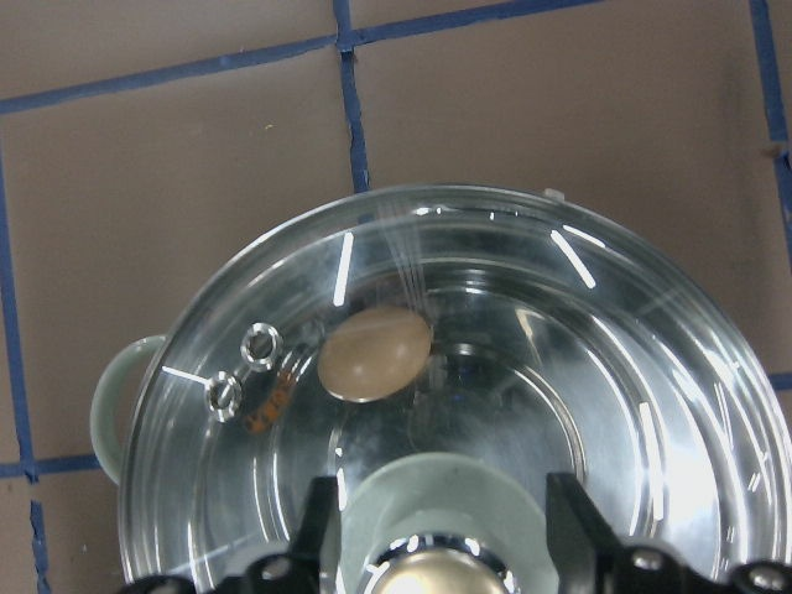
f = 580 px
1. Using the camera on my hand, how far up or down is the egg from where I point?
1.9 cm up
2. Figure out the distance from the fingertips to the lid.
~12.8 cm
3. Tell me the along-axis distance from the gripper's tips to the egg.
~11.6 cm
4. How far must the arm move sideways so the gripper is aligned with the egg?
2.3 cm to the left
